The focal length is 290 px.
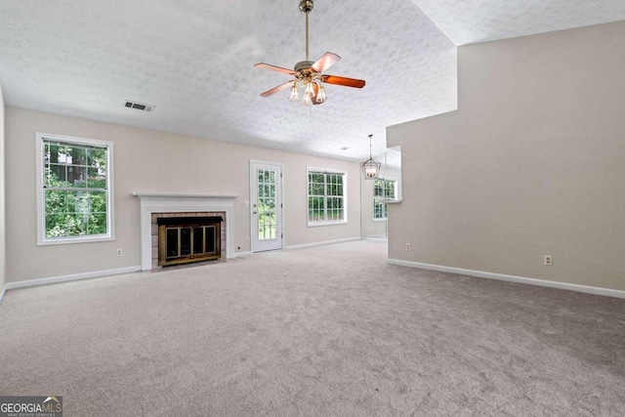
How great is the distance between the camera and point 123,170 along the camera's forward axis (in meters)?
4.85

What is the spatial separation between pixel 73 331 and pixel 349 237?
23.7ft

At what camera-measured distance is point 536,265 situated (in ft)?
12.6

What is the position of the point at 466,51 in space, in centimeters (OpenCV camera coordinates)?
(226, -232, 422)

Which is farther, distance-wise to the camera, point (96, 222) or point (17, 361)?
point (96, 222)

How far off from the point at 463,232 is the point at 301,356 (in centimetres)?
348

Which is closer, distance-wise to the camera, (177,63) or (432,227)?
(177,63)

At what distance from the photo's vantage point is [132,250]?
16.2ft

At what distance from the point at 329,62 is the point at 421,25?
85.1 inches

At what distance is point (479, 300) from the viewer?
3240 millimetres

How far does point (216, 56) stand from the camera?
370cm

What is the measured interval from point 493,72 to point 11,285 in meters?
7.36

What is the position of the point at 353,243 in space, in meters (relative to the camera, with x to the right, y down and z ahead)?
(1.17, 1.01, 8.24)

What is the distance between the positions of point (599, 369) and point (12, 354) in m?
4.12

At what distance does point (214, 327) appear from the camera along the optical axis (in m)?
2.58

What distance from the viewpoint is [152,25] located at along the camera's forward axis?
3080 mm

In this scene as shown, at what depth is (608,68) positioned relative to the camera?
11.0ft

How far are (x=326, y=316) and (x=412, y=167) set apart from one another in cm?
332

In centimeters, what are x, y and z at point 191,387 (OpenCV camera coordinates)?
(-73, 108, 173)

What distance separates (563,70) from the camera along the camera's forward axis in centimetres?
360

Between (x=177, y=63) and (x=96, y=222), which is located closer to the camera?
(x=177, y=63)

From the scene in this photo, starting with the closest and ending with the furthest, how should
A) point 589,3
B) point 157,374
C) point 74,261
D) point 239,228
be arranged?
point 157,374, point 589,3, point 74,261, point 239,228

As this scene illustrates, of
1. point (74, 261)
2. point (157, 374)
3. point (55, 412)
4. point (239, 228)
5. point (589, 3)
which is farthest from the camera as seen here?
point (239, 228)
